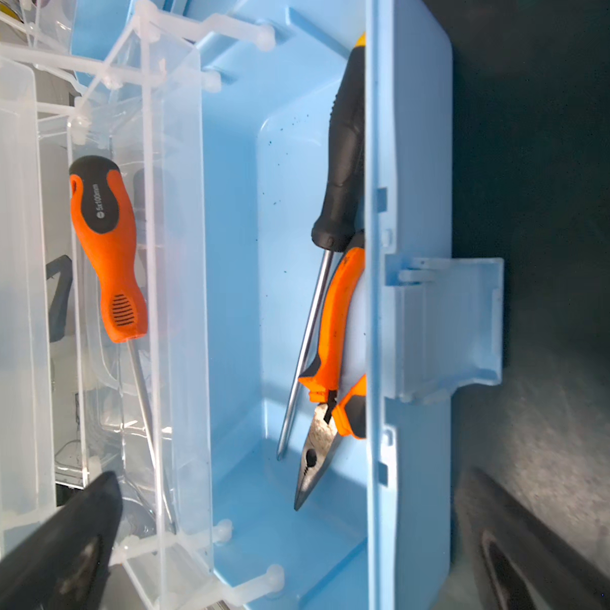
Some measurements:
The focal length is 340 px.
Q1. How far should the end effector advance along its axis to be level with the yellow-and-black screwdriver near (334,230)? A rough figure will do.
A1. 11 cm

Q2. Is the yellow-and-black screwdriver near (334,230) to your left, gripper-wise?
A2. no

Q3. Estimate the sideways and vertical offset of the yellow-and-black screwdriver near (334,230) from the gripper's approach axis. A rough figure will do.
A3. right 3 cm, up 4 cm

